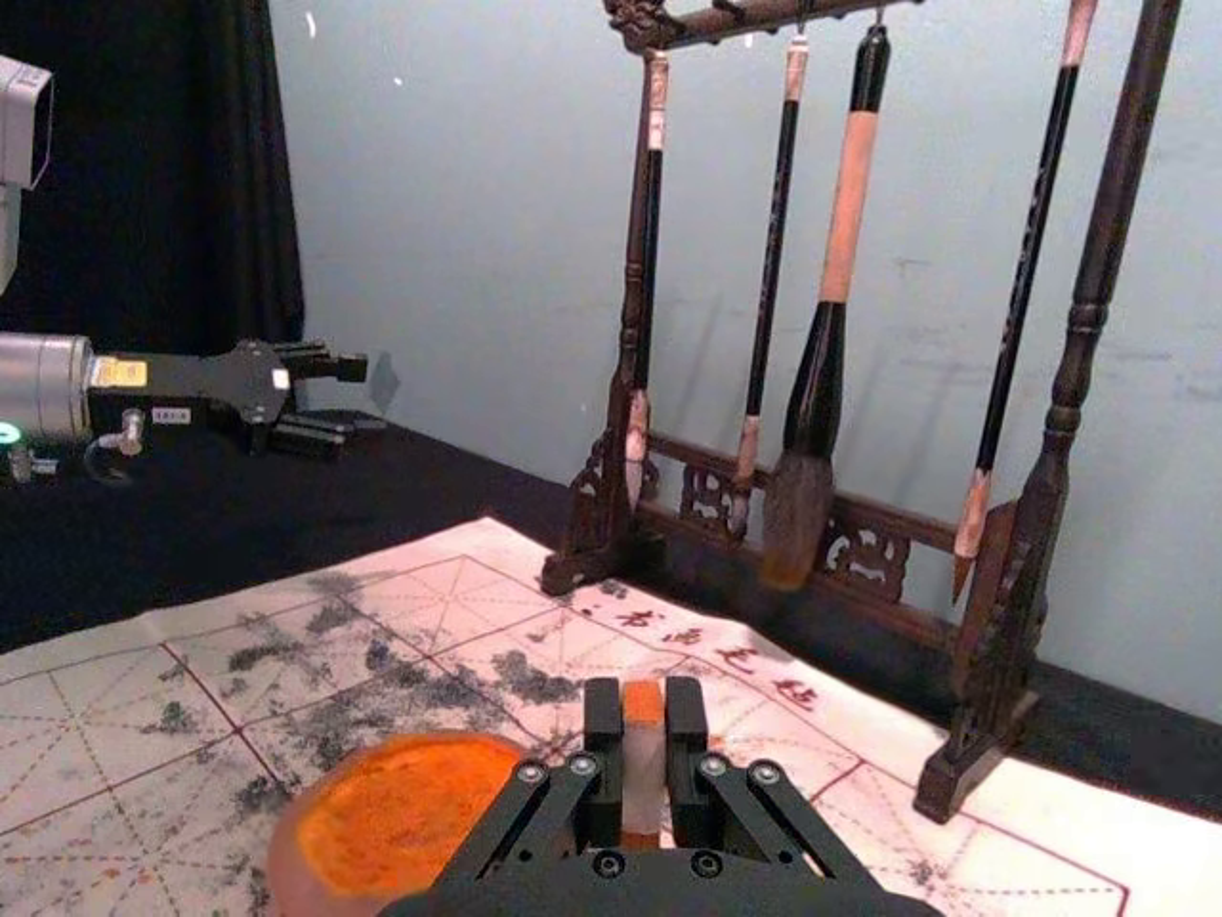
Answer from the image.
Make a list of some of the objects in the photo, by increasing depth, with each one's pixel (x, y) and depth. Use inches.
orange dish: [379, 830]; 10.6 in
calligraphy brush: [969, 537]; 12.3 in
calligraphy brush: [800, 490]; 14.0 in
dark wooden brush stand: [867, 545]; 14.4 in
black curtain: [161, 216]; 36.2 in

